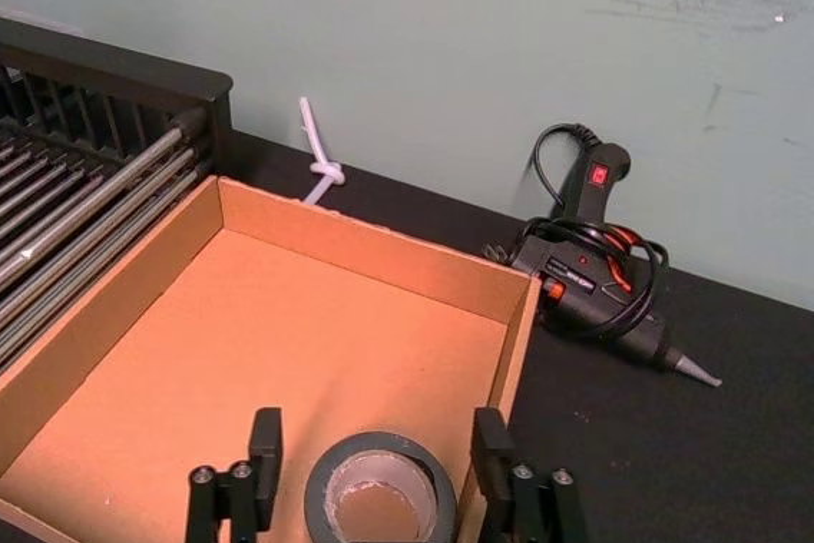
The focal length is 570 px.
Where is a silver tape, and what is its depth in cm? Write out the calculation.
Position in the image: (380, 447)
Edges: (305, 491), (452, 488)
Span in the image = sqrt((452 - 305)^2 + (491 - 488)^2) = 147 px
Physical span: about 5.7 cm
Depth = focal length * physical span / span in the image = 570 * 5.7 / 147 = 22.1 cm
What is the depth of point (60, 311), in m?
0.263
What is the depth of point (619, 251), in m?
0.305
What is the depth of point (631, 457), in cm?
26.4
